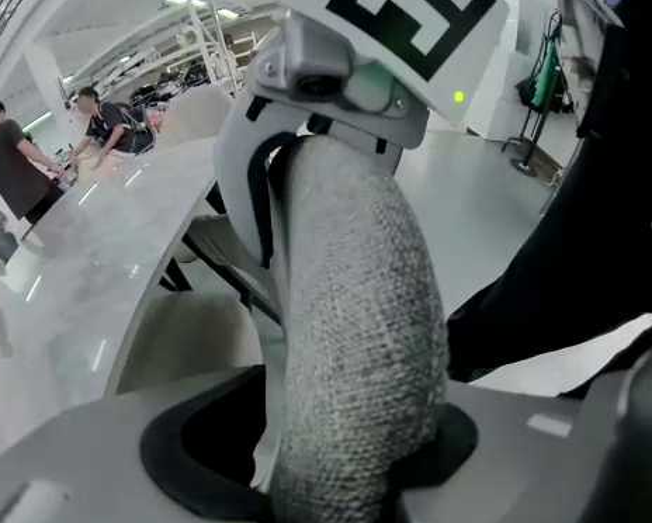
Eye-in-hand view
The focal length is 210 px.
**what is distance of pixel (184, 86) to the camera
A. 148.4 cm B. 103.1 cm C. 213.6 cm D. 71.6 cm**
A

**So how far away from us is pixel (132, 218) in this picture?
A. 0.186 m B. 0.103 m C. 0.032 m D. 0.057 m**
A

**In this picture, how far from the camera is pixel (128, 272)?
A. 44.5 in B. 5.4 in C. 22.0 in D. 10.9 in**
B

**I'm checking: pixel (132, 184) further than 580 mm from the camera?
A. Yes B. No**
B

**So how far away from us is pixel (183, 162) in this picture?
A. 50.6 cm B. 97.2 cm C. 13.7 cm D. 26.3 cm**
D

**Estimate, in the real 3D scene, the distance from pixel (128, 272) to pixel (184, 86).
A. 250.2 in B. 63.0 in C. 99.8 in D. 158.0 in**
C

